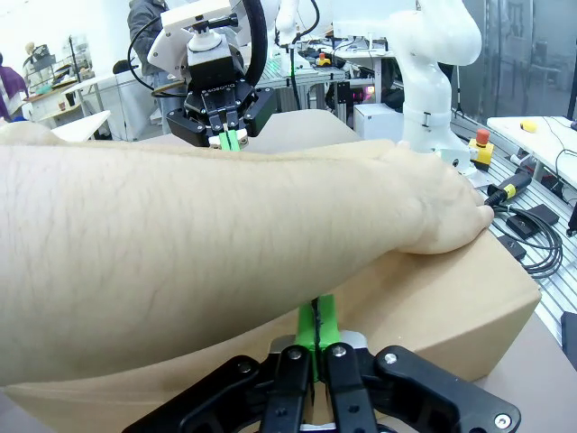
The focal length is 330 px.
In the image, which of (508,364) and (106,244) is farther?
(508,364)

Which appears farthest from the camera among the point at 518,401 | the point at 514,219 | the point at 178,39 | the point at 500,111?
the point at 500,111

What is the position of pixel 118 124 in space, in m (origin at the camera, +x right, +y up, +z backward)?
(-2.040, 1.151, -3.494)

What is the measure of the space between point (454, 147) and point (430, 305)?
66.1cm

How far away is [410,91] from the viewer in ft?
2.090

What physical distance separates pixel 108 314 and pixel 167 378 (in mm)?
86

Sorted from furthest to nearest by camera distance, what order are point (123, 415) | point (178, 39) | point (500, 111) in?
1. point (500, 111)
2. point (178, 39)
3. point (123, 415)

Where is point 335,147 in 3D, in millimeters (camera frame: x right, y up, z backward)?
(54, 79, -349)

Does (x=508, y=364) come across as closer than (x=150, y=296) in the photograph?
No

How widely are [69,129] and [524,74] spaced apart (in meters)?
3.598

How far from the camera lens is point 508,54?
7.964 feet

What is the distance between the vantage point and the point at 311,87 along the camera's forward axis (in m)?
2.265

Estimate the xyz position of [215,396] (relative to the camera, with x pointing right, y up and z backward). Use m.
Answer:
(-0.021, -0.053, -0.086)

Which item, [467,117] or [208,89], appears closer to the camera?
[208,89]

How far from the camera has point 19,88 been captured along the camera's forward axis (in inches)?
125.03

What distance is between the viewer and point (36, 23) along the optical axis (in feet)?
9.178

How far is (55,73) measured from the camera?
3299 mm

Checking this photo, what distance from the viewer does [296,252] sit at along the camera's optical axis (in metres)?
0.116

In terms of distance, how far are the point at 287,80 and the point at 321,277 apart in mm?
2175

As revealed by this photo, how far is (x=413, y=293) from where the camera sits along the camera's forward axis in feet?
0.540

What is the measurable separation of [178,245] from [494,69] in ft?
12.409

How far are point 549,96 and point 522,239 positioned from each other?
9.113ft

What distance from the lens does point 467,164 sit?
729 mm
